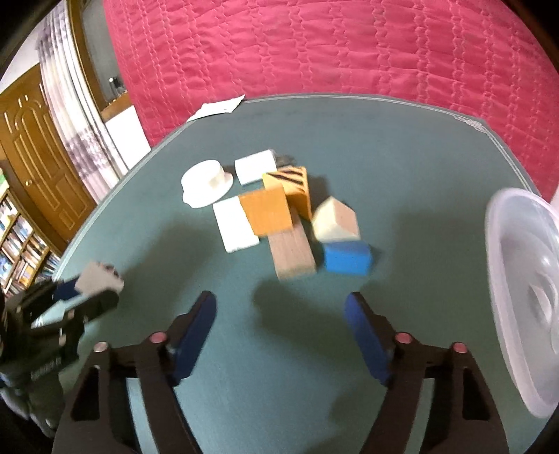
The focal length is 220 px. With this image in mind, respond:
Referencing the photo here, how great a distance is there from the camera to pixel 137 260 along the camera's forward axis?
7.64 inches

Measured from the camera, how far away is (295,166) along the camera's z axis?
239 mm

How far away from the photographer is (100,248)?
8.87 inches

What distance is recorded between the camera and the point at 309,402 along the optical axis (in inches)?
3.77

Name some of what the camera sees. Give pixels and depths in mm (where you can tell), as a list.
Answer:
- clear plastic tub [524, 297]
- orange wedge [267, 211]: 146 mm
- blue block [345, 258]: 137 mm
- wooden block [291, 251]: 148 mm
- beige block [335, 219]: 154 mm
- white wedge [234, 223]: 175 mm

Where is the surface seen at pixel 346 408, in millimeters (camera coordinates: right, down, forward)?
(37, 97, 89)

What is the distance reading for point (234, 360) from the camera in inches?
4.72

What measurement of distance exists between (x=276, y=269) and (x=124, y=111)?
1752 millimetres

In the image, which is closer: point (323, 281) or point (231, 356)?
point (231, 356)

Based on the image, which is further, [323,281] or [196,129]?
[196,129]

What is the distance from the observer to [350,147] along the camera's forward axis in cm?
24.8

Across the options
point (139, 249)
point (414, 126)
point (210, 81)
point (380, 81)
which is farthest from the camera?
point (210, 81)

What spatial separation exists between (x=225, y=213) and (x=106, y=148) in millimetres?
2015

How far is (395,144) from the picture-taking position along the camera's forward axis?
0.787ft

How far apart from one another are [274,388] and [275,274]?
0.263 ft

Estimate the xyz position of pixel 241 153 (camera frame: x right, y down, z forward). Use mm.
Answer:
(-54, -118, 286)

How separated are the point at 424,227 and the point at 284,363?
0.498ft

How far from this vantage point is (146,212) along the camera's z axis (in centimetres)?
24.6
